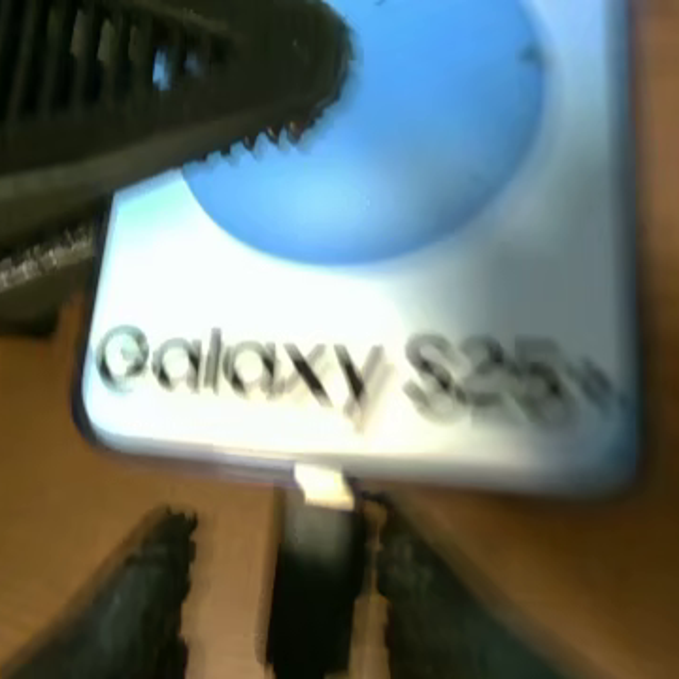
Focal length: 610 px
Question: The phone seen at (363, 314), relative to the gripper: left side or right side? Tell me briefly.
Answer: Right, no doubt.

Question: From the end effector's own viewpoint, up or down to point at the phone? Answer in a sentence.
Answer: Camera frame says up.

